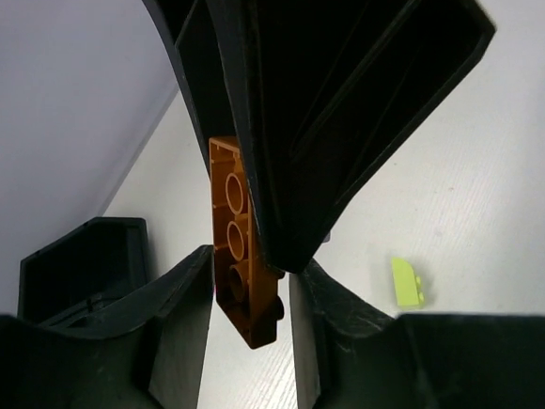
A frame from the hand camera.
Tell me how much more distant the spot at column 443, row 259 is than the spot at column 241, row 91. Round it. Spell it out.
twenty-nine centimetres
